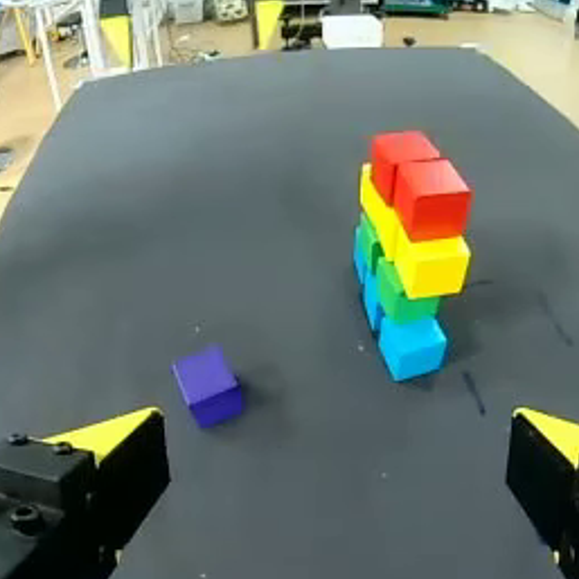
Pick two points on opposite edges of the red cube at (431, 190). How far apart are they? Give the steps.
Physical span ≈ 4.1 cm
Endpoints: (428, 160), (438, 238)
Span in pixels = √((438 - 428)² + (238 - 160)²) = 79 px
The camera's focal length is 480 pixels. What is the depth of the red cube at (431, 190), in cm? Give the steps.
Distance = focal length × physical span / span in pixels = 480 × 4.1 / 79 = 24.9 cm
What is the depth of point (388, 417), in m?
0.264
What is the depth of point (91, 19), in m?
2.245
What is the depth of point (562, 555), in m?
0.071
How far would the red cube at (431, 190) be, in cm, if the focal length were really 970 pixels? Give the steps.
Distance = focal length × physical span / span in pixels = 970 × 4.1 / 79 = 50.3 cm
